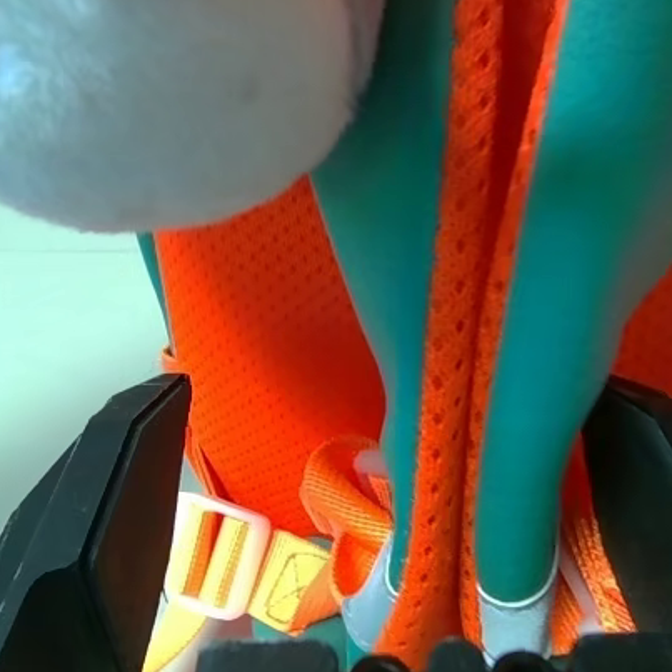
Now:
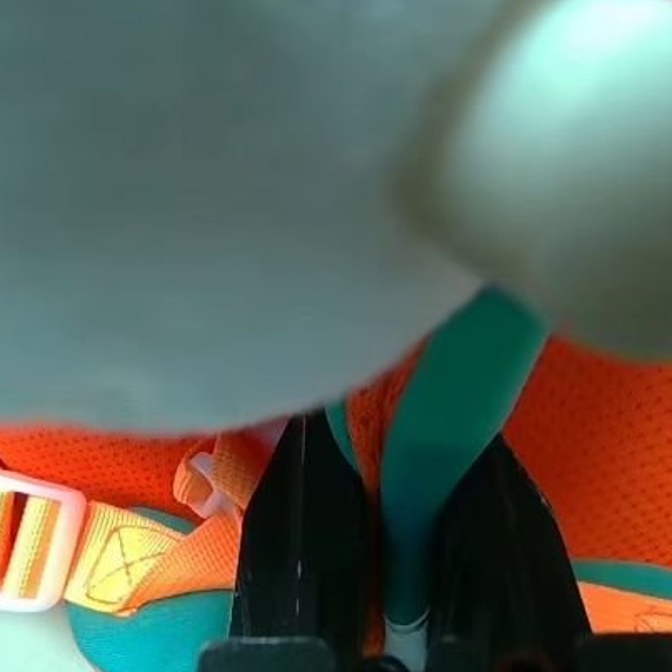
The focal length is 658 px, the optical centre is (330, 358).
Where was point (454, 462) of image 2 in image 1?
moved
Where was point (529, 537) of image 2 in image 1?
on the gripper
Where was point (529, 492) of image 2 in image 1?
on the gripper
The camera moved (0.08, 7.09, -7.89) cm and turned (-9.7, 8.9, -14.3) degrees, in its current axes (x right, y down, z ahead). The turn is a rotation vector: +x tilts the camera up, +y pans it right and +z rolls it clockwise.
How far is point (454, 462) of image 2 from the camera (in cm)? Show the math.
Same point in image 1: it moved, so can't triangulate
Depth by eye ≈ 8.7 cm
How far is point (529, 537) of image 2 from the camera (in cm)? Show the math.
Same point in image 1: it moves with the camera, so can't triangulate
Depth by eye ≈ 8.3 cm
